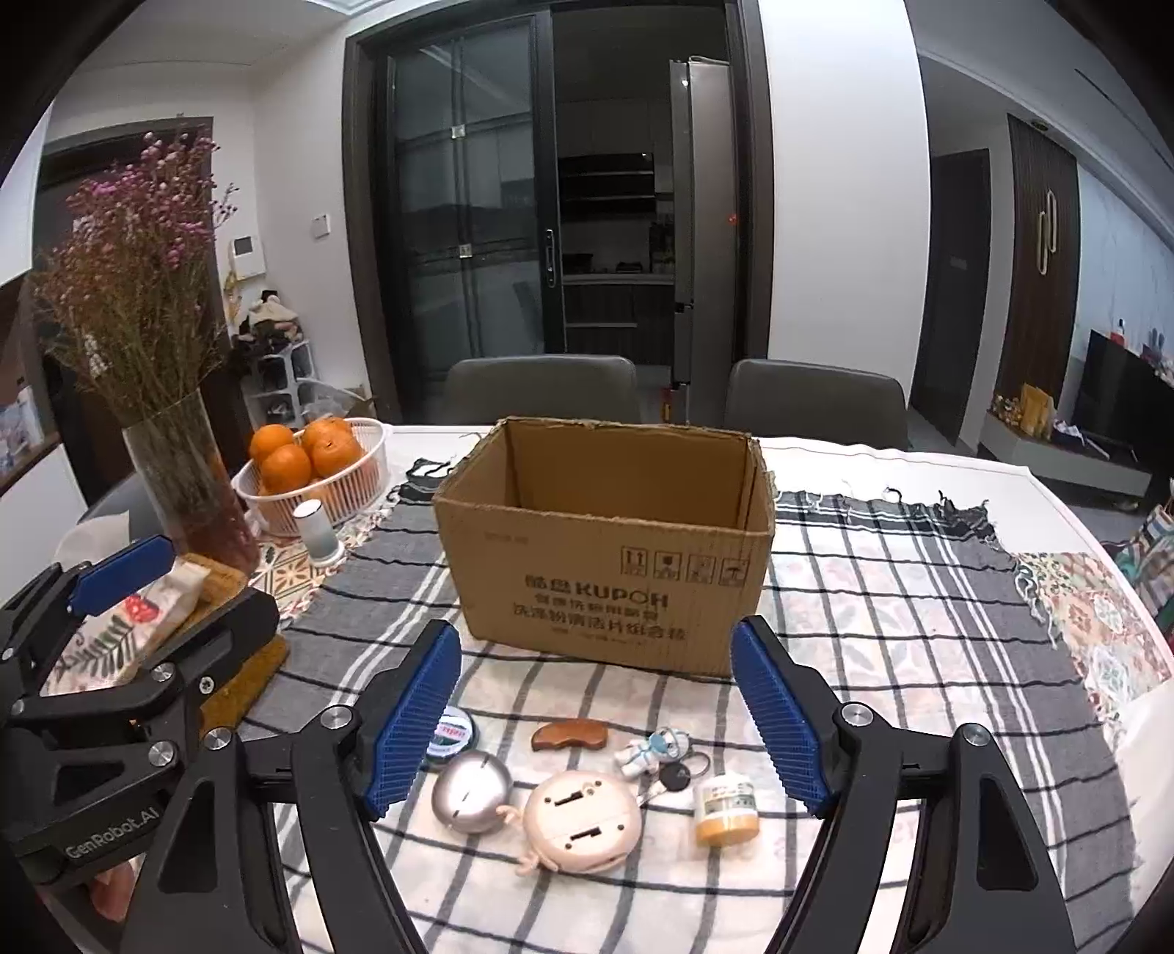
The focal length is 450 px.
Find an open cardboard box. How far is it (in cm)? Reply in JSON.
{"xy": [609, 558], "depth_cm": 28.7}
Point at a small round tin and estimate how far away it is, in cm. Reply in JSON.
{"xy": [450, 736], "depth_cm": 28.3}
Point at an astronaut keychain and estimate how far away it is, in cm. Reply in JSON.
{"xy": [656, 756], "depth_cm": 26.9}
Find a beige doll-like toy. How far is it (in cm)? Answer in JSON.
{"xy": [584, 821], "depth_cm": 21.9}
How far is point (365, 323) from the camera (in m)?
1.570
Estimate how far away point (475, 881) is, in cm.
20.5
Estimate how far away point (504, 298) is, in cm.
156.0
